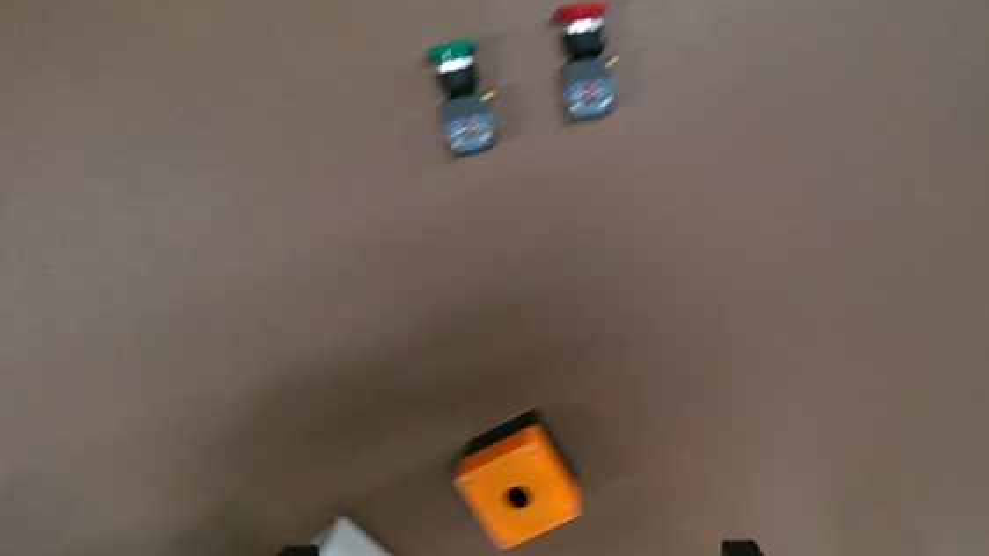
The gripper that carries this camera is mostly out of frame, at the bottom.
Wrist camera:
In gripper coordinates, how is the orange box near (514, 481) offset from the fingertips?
2.8 centimeters to the left, 12.5 centimeters down, 37.6 centimeters forward.
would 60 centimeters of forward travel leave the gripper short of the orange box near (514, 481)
No.
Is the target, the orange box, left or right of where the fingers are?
Left.
